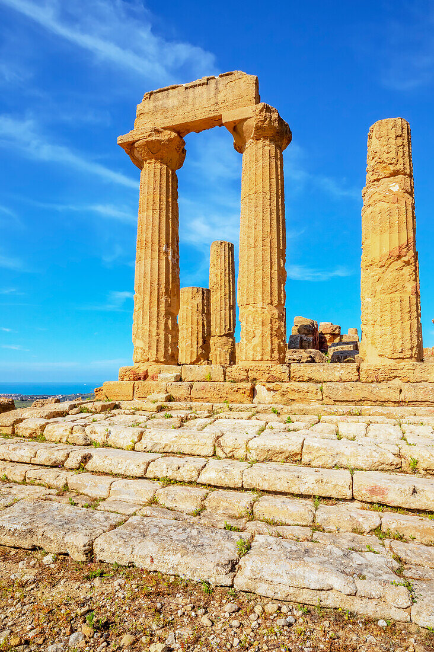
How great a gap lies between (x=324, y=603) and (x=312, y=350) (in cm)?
1413

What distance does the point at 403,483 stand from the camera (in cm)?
501

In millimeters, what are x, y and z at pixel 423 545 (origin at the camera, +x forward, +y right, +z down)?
(4203, 2097, 2230)

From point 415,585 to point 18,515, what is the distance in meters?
4.52

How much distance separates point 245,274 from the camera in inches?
428

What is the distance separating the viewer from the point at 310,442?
20.3 feet

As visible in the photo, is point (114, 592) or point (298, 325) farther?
point (298, 325)

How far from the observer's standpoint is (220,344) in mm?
18719

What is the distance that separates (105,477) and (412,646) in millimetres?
4560

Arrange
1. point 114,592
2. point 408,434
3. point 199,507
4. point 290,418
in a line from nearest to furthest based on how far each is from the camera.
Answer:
point 114,592
point 199,507
point 408,434
point 290,418

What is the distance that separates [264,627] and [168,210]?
1126 cm

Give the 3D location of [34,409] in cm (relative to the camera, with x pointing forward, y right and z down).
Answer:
(989, -438, 201)

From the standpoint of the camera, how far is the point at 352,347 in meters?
21.9

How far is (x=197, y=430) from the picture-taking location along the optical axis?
743 cm

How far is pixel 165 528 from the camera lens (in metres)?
4.67

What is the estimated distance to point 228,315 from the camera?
61.6 feet

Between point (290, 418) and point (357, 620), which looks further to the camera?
point (290, 418)

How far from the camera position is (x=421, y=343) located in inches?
365

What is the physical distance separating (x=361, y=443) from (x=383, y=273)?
189 inches

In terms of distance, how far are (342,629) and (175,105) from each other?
43.0ft

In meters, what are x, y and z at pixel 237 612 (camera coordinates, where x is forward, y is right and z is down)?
(3.46, 0.17, 2.40)

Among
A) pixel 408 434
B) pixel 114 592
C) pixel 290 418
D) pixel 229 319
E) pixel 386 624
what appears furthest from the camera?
pixel 229 319

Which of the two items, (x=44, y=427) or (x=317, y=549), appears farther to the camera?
(x=44, y=427)
